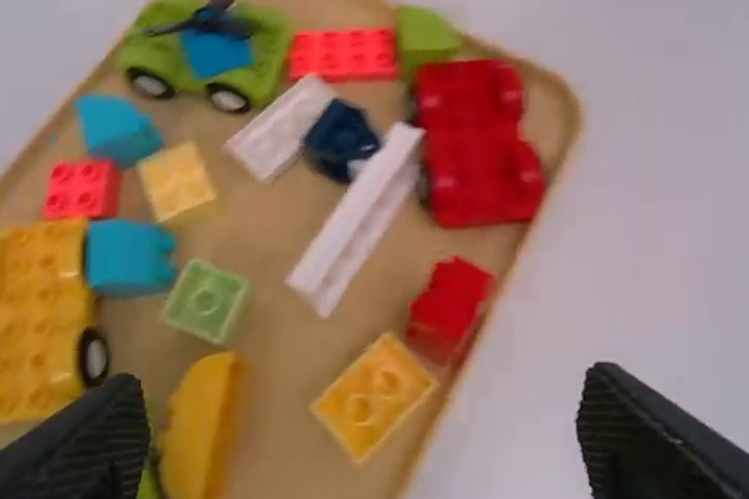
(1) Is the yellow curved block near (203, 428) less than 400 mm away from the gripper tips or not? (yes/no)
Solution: yes
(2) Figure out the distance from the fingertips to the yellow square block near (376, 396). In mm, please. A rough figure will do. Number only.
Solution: 178
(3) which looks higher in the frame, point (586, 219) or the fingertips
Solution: point (586, 219)
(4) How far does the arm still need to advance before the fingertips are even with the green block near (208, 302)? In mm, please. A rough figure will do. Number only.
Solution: 163
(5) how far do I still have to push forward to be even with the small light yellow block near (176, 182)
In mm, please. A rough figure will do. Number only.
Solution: 213
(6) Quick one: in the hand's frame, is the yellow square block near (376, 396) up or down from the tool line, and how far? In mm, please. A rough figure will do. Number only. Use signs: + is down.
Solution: 127
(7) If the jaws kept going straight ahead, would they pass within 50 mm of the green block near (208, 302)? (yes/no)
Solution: no
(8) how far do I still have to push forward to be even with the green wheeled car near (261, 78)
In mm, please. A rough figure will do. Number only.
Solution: 259
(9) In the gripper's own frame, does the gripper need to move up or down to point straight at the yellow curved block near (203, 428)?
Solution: down
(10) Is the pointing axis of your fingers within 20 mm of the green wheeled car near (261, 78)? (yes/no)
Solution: no
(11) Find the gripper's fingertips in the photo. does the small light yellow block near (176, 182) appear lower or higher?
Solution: higher
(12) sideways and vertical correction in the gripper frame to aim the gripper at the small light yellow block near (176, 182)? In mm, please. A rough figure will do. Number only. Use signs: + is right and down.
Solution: -98, 64
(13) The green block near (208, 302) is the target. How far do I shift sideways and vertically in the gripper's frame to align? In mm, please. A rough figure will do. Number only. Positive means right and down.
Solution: -74, 104
